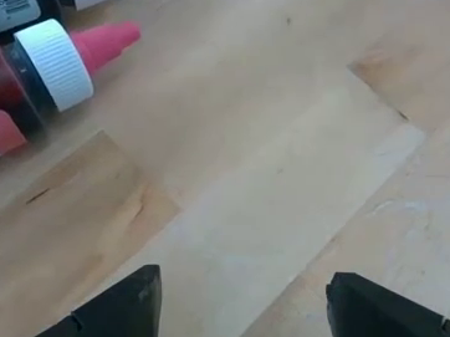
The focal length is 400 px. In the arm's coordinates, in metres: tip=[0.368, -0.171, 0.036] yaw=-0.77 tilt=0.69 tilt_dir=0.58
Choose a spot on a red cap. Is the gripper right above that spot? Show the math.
Red cap: pixel (88, 54)
Spot straight below the gripper: (226, 296)
Error right in the image ≈ -0.050 m
Error up in the image ≈ 0.076 m
Image right, in the arm's axes = (cos(yaw), sin(yaw)) = (cos(-0.77), sin(-0.77)) = (0.718, -0.696)
Image up, in the arm's axes = (-sin(yaw), cos(yaw)) = (0.696, 0.718)
Move = error right · image right + error up · image up = -0.050 · (0.718, -0.696) + 0.076 · (0.696, 0.718) = (0.017, 0.089) m
Goal = tip + move = (0.368, -0.171) + (0.017, 0.089) = (0.385, -0.082) m
Distance to move = √(0.017² + 0.089²) = 0.091 m
Lined up (within 0.02 m)? 0.091 ≥ 0.02, so no
